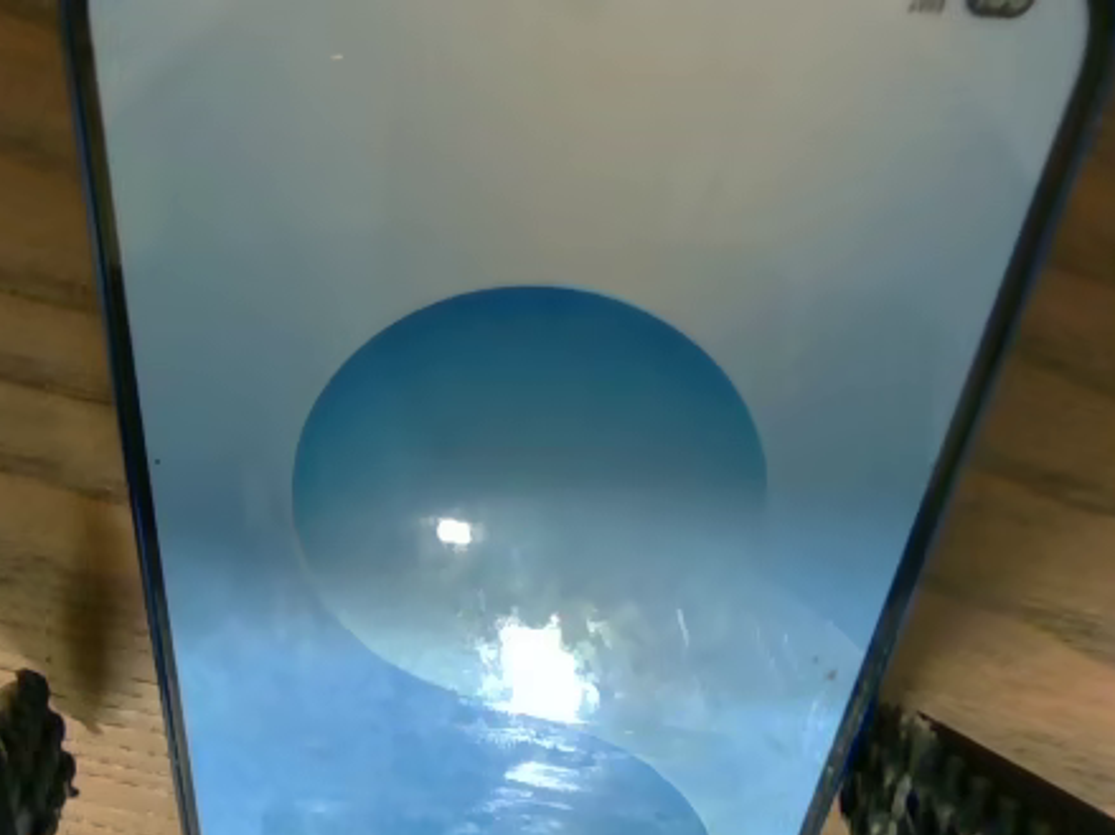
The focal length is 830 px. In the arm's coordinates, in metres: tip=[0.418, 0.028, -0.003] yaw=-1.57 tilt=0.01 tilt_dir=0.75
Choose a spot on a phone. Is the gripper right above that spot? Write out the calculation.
Phone: at (567, 262)
Spot straight below the gripper: (449, 749)
Gap right in the picture ~ 0.009 m
Gap up in the picture ~ 0.058 m
Picture right, in the arm's axes = (cos(yaw), sin(yaw)) = (cos(-1.57), sin(-1.57)) = (0.001, -1.000)
Picture up, in the arm's axes = (-sin(yaw), cos(yaw)) = (1.000, 0.001)
Move = gap right * picture right + gap up * picture up = 0.009 * (0.001, -1.000) + 0.058 * (1.000, 0.001) = (0.058, -0.009) m
New position = tip + move = (0.418, 0.028) + (0.058, -0.009) = (0.476, 0.019) m
Distance to move = sqrt(0.058**2 + (-0.009)**2) = 0.059 m
Lined up (within 0.02 m)? 0.059 >= 0.02, so no
